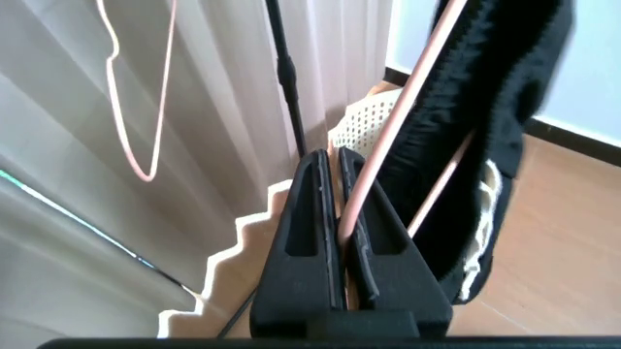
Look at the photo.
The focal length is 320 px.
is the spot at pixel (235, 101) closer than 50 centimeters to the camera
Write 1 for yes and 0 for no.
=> 0
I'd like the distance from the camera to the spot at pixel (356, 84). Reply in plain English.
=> Looks like 150.4 centimeters.
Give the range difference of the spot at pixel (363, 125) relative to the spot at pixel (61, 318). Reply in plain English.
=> 57.0 centimeters more distance.
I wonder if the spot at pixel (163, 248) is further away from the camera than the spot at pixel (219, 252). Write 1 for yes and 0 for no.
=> 0
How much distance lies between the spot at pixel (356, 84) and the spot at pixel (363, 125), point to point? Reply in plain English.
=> It's about 31.0 centimeters.
